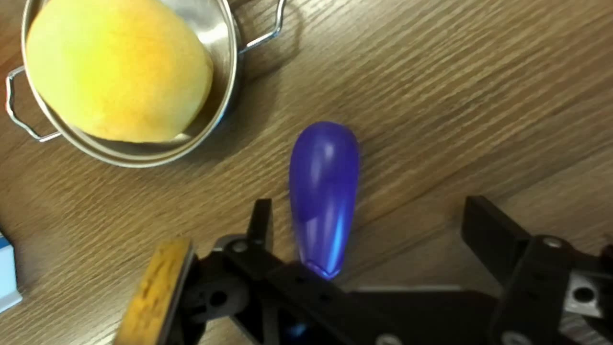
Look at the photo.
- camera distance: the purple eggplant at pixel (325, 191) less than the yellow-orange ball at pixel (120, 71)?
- No
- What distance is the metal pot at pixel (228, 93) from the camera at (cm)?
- 15.2 centimetres
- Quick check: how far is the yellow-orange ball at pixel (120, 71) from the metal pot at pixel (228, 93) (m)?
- 0.042 metres
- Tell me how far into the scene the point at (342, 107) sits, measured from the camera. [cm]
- 17.5 centimetres
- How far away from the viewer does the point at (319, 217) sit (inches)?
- 6.2 inches
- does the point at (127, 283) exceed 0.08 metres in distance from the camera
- Yes
